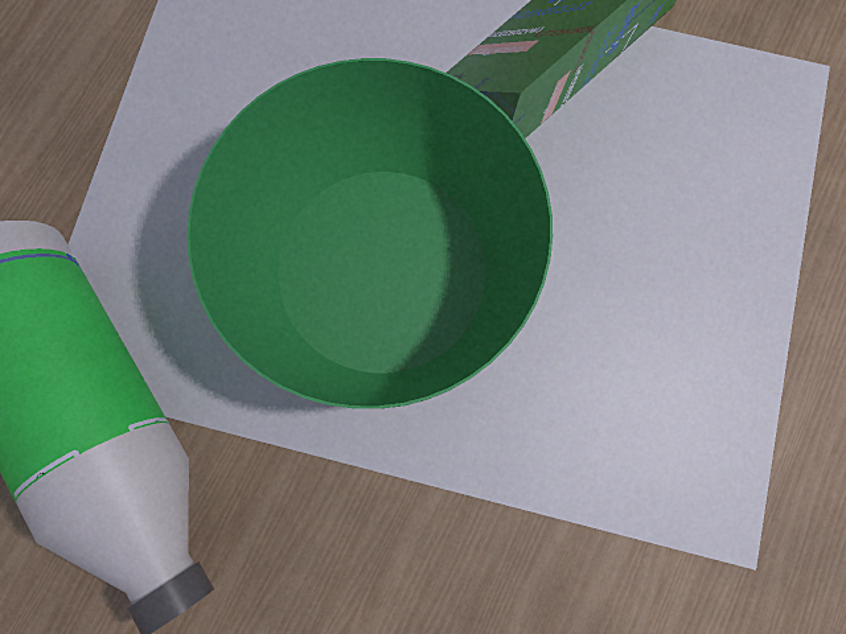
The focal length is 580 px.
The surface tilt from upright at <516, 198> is 11 deg.
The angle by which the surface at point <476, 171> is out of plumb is 19 deg.
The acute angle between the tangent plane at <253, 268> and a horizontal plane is 66 deg.
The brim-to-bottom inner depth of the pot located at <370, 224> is 7cm.
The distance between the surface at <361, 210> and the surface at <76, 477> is 17cm.
